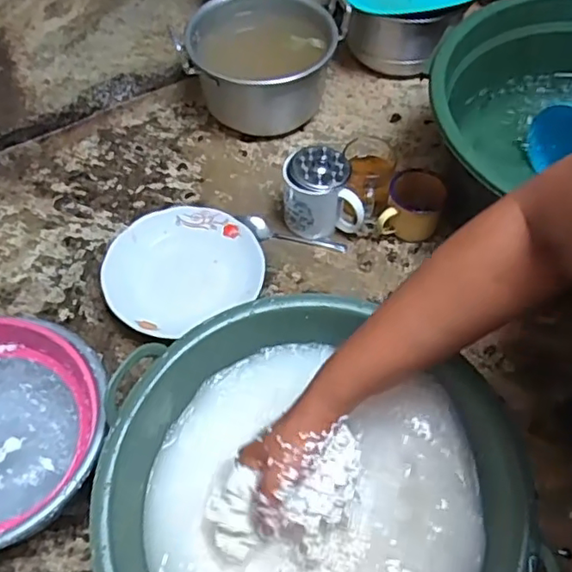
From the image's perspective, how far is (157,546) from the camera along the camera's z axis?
0.54m

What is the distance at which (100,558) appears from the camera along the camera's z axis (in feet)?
1.55

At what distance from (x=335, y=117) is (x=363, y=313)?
450mm

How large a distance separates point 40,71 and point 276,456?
30.58 inches

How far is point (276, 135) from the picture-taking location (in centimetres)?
90.9

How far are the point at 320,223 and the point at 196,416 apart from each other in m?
0.32

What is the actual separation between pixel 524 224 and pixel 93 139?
708mm

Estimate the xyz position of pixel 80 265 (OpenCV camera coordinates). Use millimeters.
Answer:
(-269, -27, 788)

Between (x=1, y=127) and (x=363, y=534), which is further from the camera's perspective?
(x=1, y=127)

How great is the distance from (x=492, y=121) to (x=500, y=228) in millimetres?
490

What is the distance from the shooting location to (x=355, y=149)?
90.8 centimetres

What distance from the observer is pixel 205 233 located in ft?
2.61

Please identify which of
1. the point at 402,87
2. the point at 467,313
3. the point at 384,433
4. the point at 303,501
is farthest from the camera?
the point at 402,87

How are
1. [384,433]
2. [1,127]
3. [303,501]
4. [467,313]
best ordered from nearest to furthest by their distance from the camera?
[467,313]
[303,501]
[384,433]
[1,127]

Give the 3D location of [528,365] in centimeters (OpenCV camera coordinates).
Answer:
(28.7, 9.4, 71.1)

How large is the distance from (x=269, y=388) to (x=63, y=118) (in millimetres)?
570

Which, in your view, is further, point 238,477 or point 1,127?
point 1,127

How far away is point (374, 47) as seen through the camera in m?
0.93

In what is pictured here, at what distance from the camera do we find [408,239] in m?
0.80

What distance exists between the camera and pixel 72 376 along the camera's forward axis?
0.63m

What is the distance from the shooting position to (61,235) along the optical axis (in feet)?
2.68

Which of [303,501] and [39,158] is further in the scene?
[39,158]

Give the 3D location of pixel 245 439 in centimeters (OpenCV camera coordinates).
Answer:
(-4.0, 15.3, 59.9)
